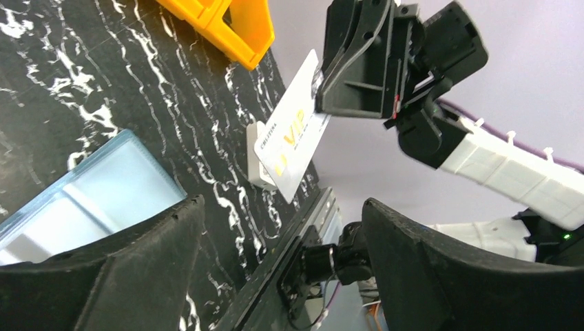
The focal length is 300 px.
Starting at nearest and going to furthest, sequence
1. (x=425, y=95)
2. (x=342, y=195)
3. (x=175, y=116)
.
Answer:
(x=425, y=95) → (x=175, y=116) → (x=342, y=195)

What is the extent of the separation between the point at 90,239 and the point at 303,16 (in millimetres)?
633

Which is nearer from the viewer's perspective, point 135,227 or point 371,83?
point 135,227

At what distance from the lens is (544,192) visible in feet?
1.129

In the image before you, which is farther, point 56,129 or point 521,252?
point 521,252

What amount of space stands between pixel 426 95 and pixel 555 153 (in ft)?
1.552

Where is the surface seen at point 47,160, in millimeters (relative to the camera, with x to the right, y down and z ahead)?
(-177, -6, 217)

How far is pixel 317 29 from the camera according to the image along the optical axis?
671 millimetres

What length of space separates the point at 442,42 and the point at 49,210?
0.358 meters

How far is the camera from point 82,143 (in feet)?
0.799

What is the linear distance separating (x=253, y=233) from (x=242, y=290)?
8.1 centimetres

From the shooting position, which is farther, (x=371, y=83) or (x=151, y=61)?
(x=151, y=61)

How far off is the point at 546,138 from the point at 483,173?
374mm

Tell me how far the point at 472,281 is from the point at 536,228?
1.442 ft

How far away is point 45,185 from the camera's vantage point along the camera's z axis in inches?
8.32

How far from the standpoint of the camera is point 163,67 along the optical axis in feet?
1.157

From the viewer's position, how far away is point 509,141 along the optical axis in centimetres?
35.8

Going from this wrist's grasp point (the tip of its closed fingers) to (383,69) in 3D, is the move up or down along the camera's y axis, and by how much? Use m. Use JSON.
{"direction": "up", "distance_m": 0.099}

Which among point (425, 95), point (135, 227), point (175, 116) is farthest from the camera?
point (175, 116)

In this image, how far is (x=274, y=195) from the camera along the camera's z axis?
516mm

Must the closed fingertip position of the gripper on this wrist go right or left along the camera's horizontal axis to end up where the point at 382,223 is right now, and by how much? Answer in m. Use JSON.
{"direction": "right", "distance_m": 0.041}

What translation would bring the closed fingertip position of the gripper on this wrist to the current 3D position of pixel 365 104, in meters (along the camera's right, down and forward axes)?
(0.069, -0.071, 0.101)

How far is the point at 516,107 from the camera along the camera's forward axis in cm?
58.7

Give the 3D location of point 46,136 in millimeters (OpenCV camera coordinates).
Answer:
(-180, -24, 220)

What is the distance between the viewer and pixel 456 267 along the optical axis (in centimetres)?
6.9

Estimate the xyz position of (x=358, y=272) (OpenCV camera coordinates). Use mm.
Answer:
(110, 159, 455)

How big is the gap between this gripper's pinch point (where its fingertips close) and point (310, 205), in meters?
0.512
